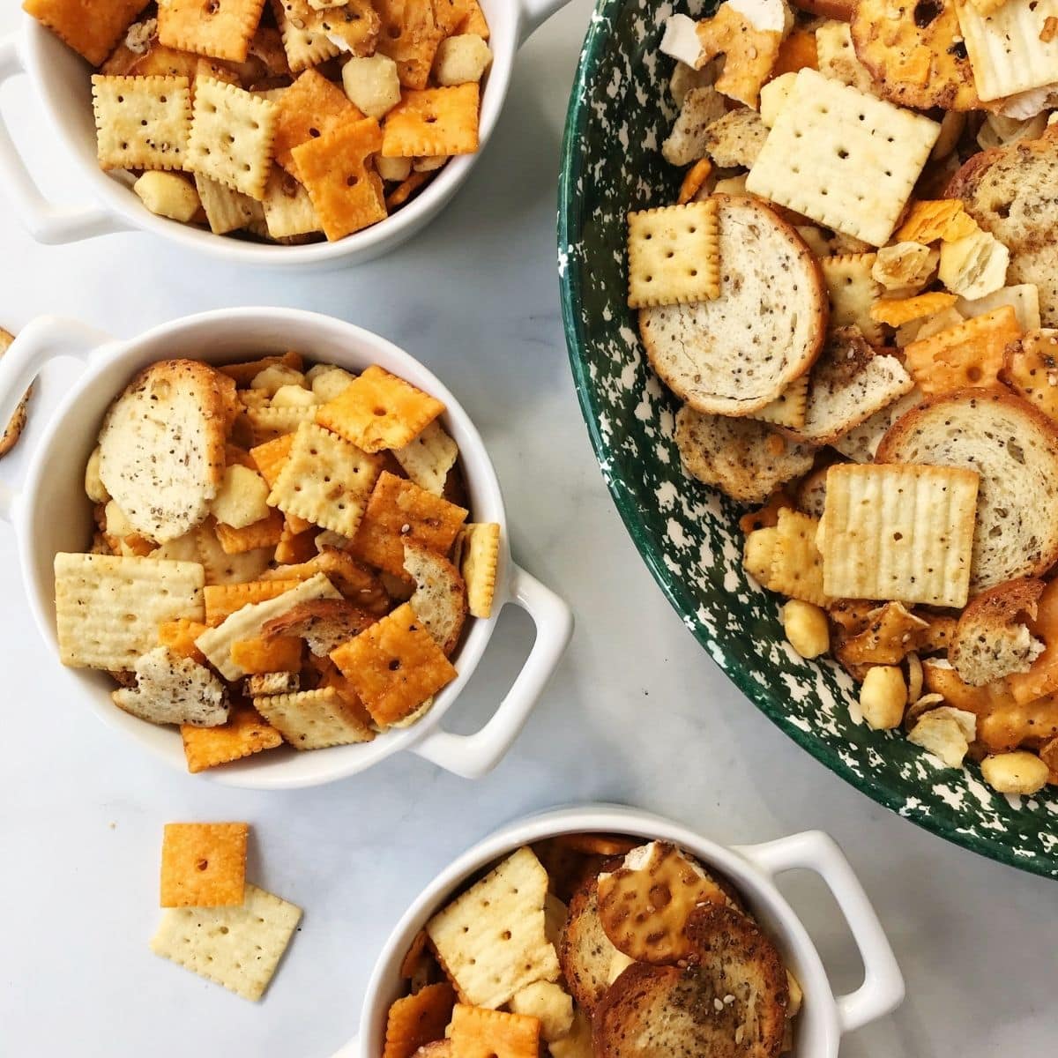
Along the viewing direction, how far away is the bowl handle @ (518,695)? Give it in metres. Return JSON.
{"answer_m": 0.413}
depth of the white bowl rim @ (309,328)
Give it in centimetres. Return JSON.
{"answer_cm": 42.8}
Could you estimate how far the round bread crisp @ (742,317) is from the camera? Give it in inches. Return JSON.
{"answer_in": 16.3}
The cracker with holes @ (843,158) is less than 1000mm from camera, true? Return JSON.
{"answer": true}
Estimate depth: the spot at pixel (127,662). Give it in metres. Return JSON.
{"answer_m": 0.425}
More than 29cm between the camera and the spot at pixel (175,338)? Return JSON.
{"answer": true}
